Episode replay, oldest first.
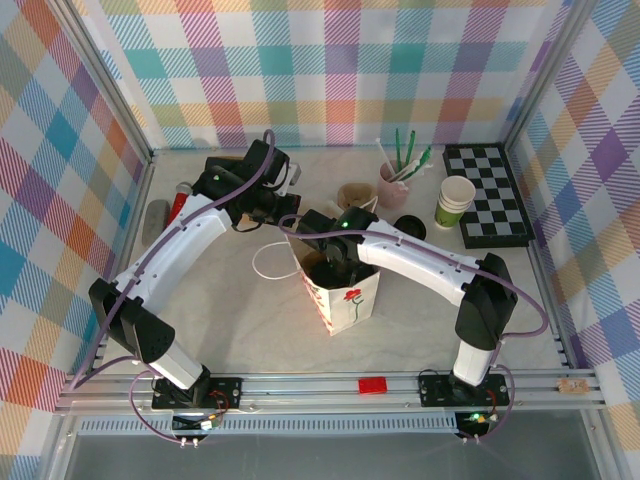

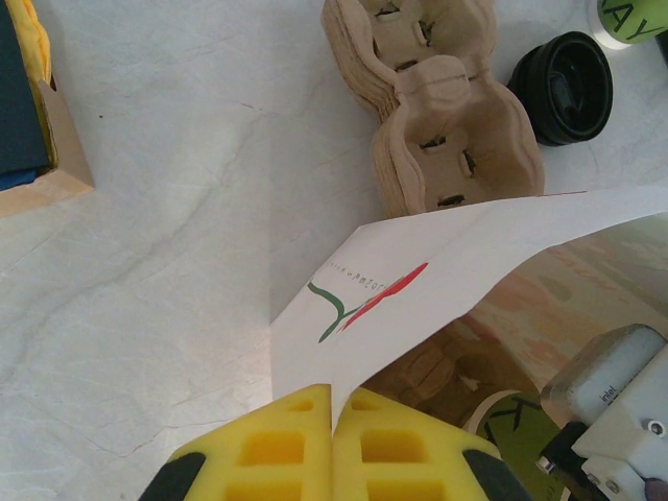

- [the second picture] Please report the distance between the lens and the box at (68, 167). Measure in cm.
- 26.9 centimetres
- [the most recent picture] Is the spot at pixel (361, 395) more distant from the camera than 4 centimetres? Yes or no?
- yes
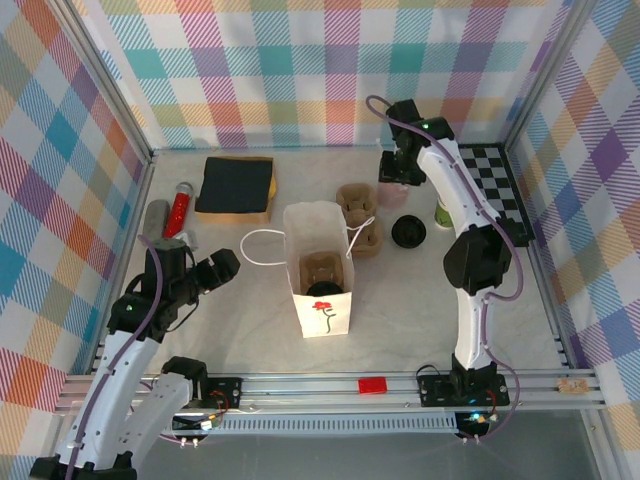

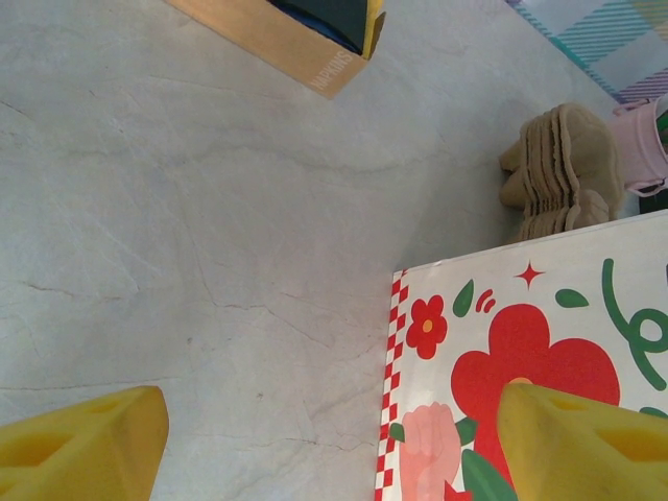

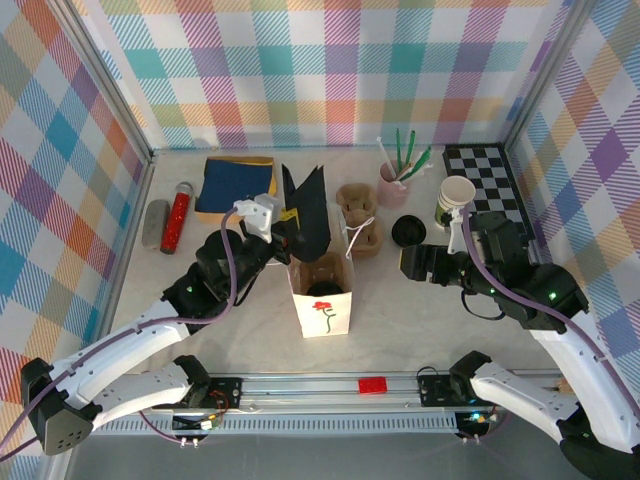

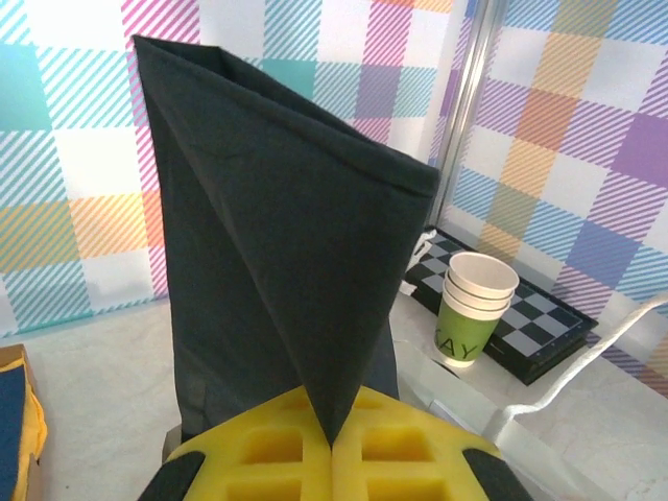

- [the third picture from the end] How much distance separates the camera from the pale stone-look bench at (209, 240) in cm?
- 27.7 centimetres
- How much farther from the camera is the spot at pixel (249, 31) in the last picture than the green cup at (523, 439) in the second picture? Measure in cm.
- 31.9 centimetres
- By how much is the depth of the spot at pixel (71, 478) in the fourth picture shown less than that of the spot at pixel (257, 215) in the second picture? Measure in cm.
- 26.9 centimetres
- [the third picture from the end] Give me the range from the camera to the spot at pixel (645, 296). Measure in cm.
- 17.6 centimetres
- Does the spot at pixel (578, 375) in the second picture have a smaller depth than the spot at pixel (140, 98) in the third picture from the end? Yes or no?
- yes
